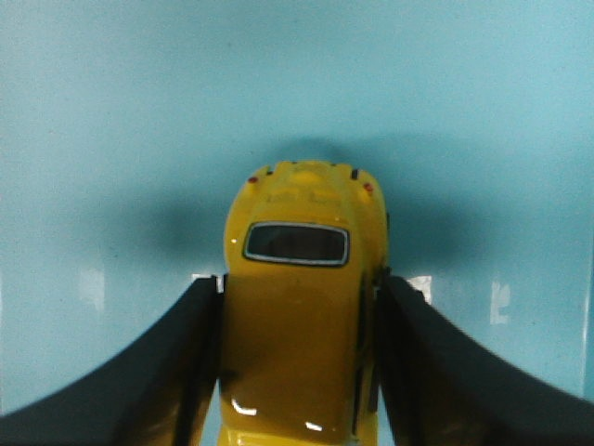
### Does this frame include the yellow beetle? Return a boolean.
True

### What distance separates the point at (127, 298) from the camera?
175 mm

